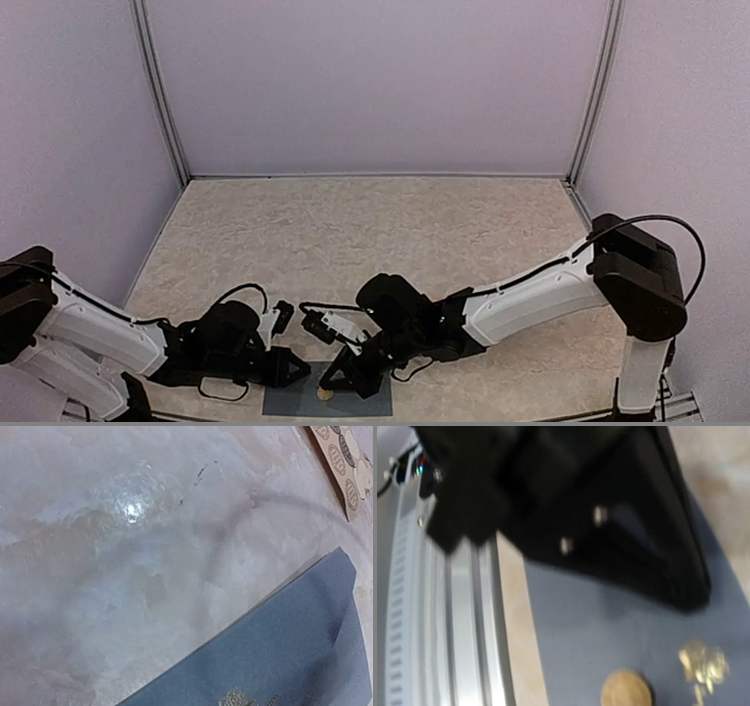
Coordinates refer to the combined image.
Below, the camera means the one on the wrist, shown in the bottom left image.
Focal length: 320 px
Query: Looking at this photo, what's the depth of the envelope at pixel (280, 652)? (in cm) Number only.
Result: 13.6
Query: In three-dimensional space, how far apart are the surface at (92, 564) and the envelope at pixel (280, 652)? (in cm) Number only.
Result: 9.1
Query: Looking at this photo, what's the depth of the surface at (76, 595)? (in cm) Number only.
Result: 8.9
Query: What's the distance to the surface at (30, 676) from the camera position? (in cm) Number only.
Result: 7.6
